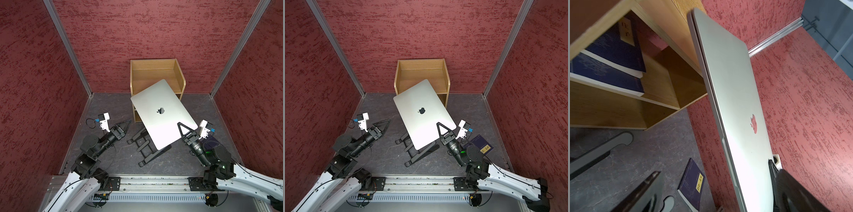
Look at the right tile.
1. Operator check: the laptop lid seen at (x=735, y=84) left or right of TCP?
Right.
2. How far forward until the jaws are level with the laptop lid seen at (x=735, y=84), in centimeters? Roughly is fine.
The laptop lid seen at (x=735, y=84): 12cm.
